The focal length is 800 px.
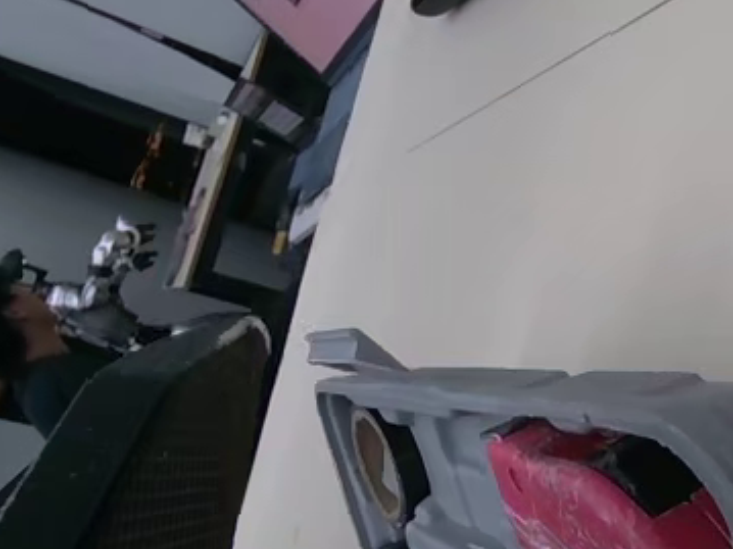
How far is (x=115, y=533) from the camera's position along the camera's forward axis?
0.209ft

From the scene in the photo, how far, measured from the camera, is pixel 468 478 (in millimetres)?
169

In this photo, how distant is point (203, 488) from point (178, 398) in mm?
11

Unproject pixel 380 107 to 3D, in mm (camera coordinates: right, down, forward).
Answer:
(13, -144, 694)

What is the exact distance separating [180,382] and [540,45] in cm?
36.8

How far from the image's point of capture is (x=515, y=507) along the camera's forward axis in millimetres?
125

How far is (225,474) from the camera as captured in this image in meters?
0.088

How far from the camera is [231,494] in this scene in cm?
8.9

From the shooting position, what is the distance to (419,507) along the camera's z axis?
0.695ft

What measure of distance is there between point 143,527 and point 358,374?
0.511 feet

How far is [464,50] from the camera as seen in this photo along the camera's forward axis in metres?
0.526

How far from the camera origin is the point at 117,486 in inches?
2.53

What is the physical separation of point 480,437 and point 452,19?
0.482 meters

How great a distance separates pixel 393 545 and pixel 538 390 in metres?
0.133

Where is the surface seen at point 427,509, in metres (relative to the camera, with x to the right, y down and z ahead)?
(0.016, 0.062, 0.208)

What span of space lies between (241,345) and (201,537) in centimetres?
2.3

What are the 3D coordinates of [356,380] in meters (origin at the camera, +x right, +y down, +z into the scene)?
(-0.002, 0.028, 0.214)

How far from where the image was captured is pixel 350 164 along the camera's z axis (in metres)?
0.739
